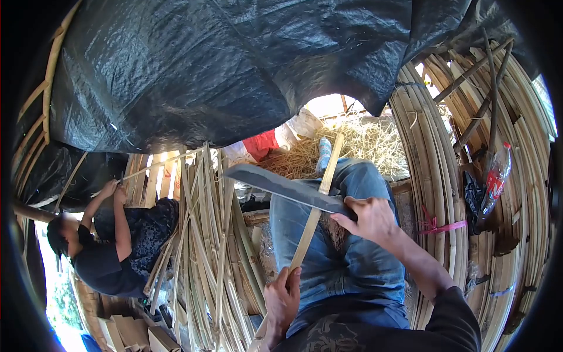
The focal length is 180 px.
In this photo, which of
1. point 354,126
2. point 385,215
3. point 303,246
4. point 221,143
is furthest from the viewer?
point 354,126

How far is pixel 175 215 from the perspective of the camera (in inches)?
32.33

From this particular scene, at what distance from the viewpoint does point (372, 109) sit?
64.2 cm

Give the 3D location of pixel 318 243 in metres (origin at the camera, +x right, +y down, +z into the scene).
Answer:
(0.094, 0.184, 0.507)

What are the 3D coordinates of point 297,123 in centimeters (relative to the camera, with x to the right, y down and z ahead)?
(6.5, -34.9, 103.8)

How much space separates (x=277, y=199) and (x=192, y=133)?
0.580 m

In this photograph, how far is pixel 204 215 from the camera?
0.735 meters

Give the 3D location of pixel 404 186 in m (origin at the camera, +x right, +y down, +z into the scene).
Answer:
(0.416, 0.018, 0.535)

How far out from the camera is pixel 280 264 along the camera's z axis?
0.487 metres

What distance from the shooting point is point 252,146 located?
105.4cm

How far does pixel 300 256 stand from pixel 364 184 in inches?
11.46

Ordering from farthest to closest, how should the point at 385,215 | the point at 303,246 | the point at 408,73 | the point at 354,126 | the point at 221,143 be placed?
the point at 354,126 → the point at 221,143 → the point at 408,73 → the point at 303,246 → the point at 385,215

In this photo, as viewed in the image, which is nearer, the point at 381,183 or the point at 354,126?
the point at 381,183

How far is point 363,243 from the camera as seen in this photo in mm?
437

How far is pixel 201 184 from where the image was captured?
78.5cm

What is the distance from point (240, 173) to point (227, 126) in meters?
0.545

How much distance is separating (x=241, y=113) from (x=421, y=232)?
0.771 meters

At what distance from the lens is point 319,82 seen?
25.67 inches

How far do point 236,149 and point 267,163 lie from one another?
283 mm

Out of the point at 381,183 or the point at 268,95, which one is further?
the point at 268,95

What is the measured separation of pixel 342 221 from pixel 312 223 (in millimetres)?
64

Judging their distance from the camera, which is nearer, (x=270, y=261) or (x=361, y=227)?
(x=361, y=227)

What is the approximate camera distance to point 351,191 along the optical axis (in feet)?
1.789
